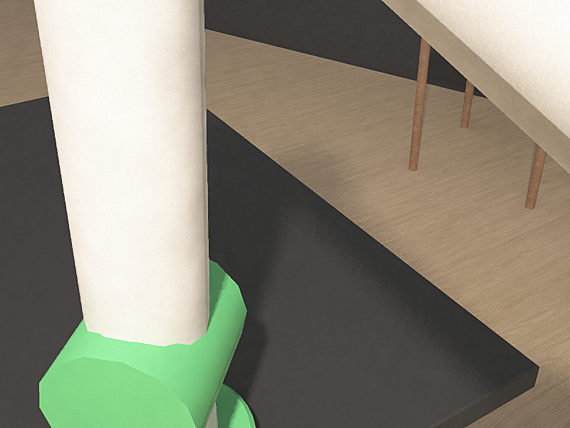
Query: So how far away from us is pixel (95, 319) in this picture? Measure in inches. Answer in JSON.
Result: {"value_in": 15.9}
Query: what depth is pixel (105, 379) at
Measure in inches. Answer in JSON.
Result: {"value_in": 15.7}
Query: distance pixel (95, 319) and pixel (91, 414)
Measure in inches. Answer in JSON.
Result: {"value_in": 2.5}
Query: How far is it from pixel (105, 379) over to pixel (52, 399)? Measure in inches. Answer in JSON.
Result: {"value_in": 1.9}
